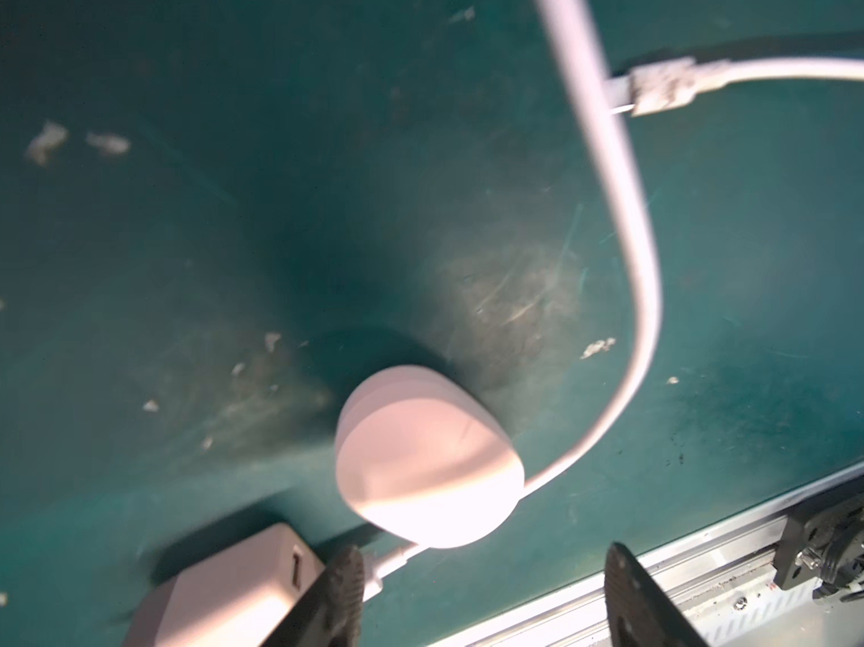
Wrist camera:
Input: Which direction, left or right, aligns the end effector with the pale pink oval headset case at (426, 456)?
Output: left
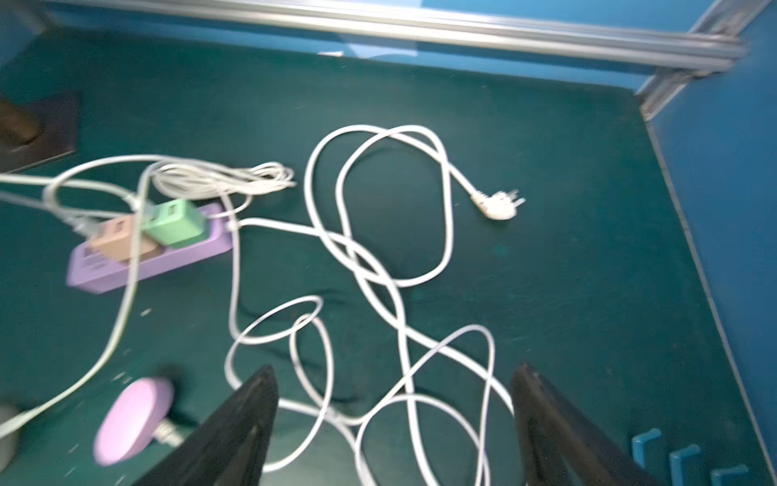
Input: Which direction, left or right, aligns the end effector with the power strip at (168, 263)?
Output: left
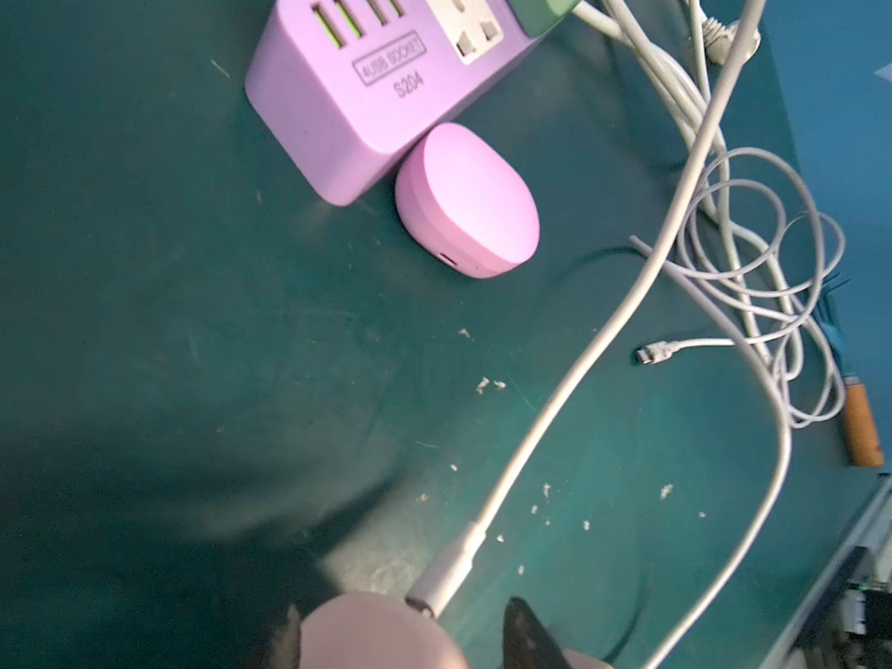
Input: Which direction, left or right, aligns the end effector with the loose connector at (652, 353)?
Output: right
